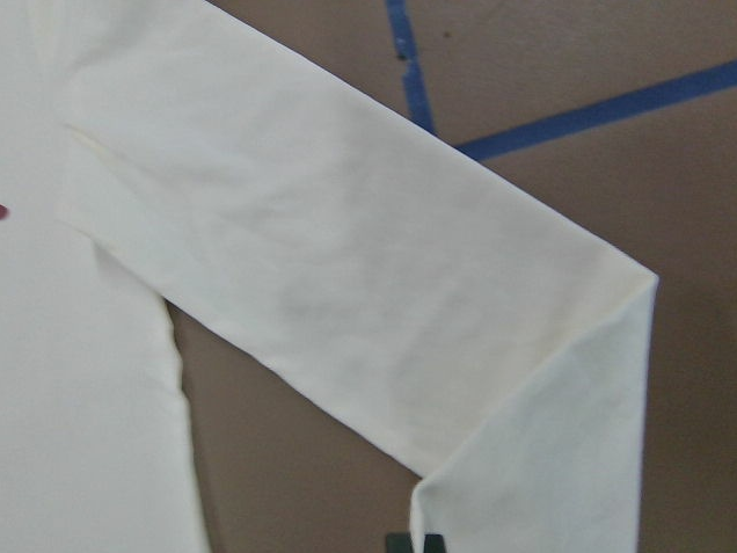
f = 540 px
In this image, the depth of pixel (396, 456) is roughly 25.5cm.
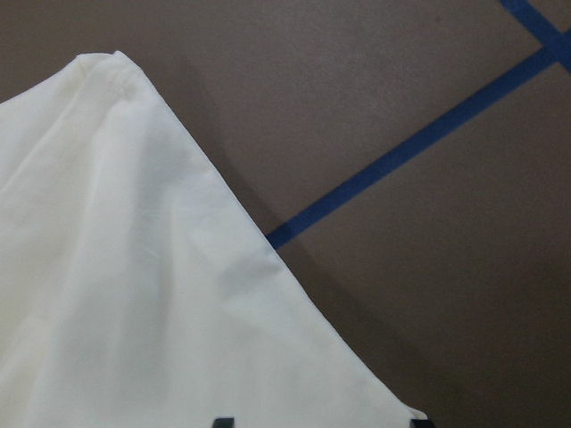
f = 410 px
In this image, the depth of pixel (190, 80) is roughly 26.2cm.
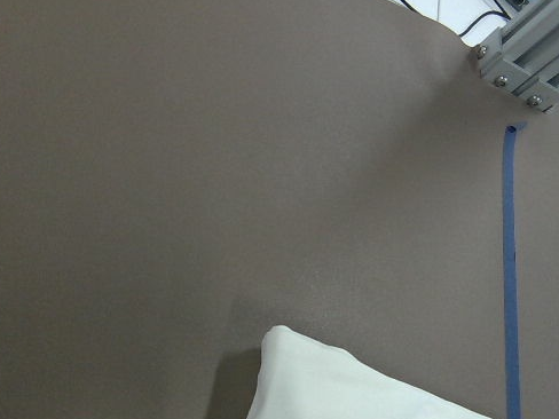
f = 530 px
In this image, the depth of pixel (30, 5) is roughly 26.2cm.
